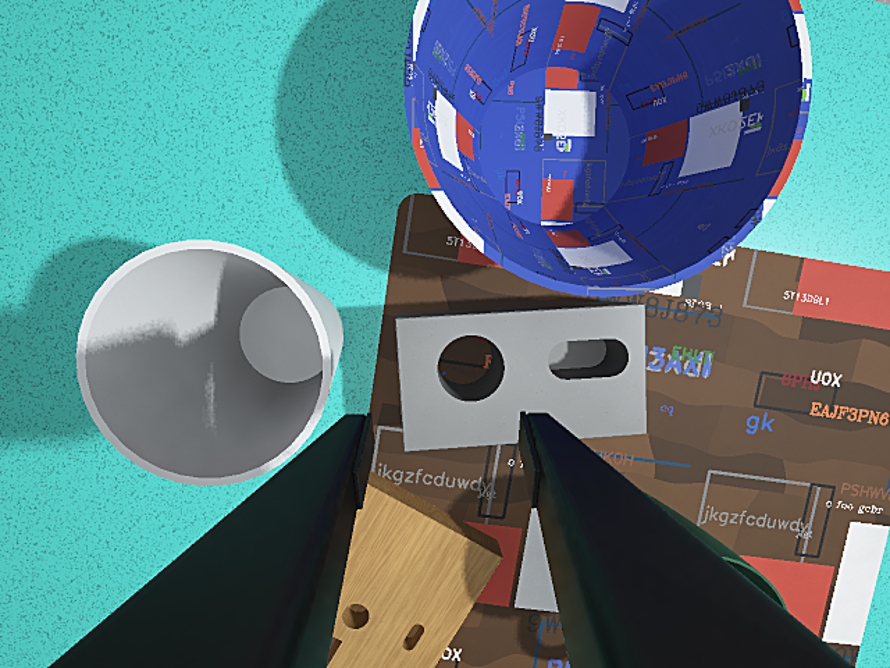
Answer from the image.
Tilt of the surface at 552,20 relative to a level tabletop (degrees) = 66
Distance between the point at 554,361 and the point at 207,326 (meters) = 0.184
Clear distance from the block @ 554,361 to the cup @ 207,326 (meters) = 0.027
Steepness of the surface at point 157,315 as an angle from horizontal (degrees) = 83
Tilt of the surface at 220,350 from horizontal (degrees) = 83
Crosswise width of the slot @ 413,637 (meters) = 0.008
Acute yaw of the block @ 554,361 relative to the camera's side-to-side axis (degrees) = 3
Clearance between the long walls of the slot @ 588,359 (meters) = 0.020
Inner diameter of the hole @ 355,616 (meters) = 0.015
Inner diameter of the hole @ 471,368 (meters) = 0.034
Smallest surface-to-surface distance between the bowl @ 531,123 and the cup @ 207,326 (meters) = 0.061
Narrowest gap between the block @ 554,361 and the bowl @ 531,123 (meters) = 0.022
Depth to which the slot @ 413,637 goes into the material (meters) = 0.011
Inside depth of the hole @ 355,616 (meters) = 0.015
